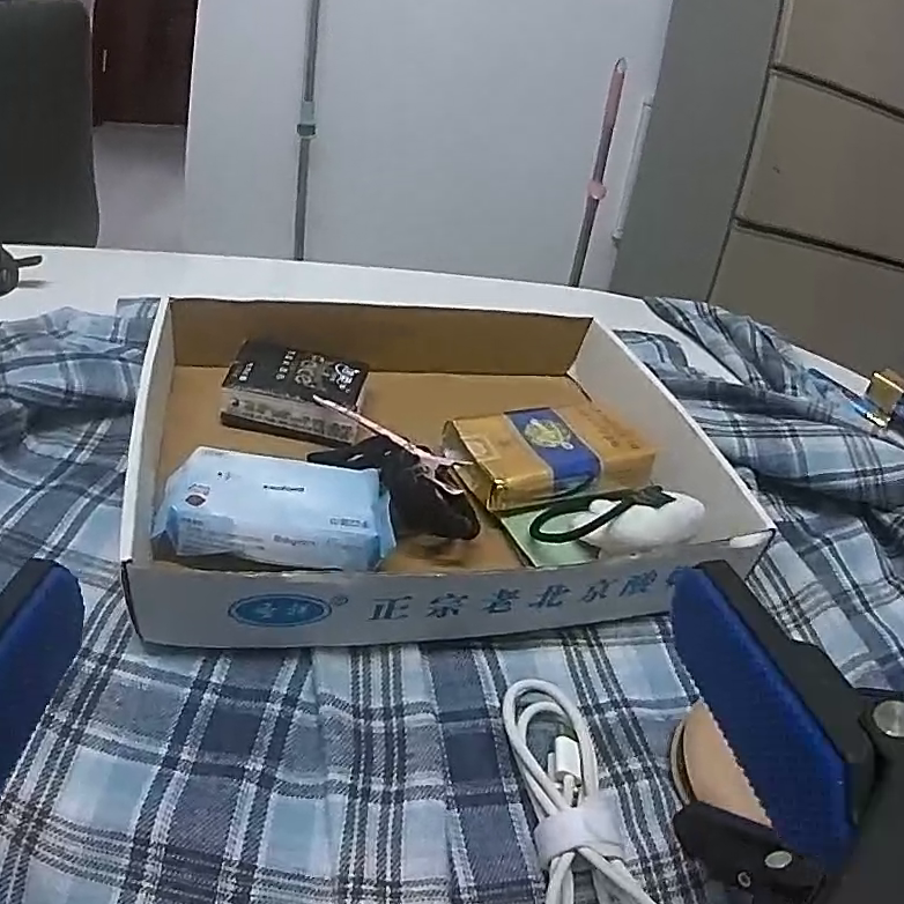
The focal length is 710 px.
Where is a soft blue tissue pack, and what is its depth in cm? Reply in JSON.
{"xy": [266, 510], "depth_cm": 24.4}
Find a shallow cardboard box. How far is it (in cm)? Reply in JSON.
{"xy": [439, 364], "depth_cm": 39.2}
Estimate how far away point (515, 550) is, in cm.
28.1
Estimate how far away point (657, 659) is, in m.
0.238
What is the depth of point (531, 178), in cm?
145.6
